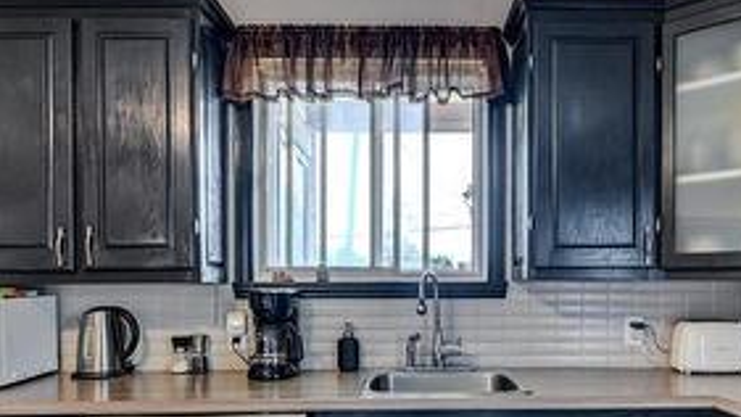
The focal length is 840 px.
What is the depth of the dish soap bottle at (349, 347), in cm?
315.2
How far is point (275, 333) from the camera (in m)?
2.967
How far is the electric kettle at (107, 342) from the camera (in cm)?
295.5
